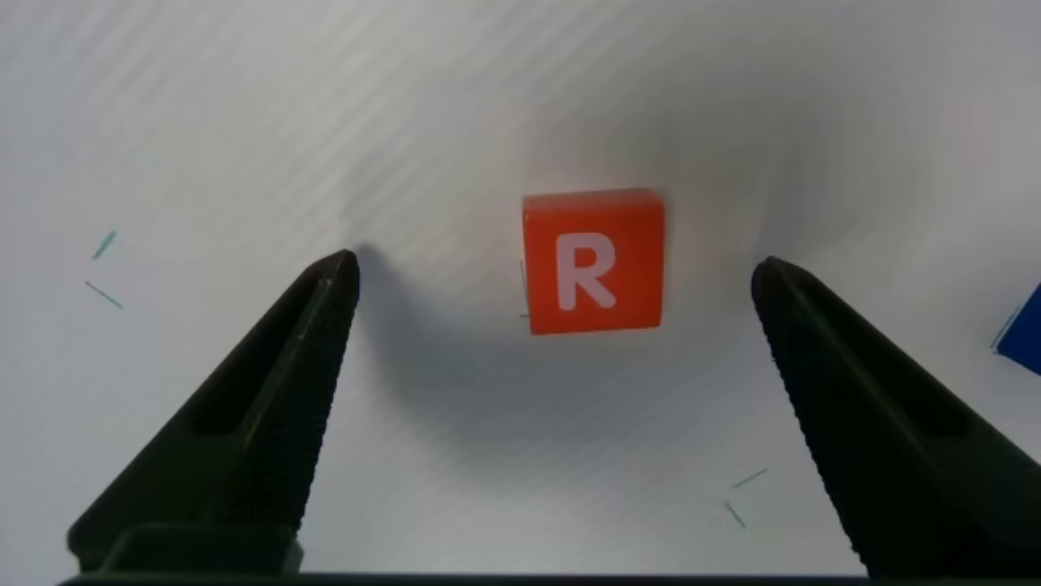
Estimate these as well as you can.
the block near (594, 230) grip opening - 2.9 cm.
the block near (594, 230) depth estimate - 10.9 cm.
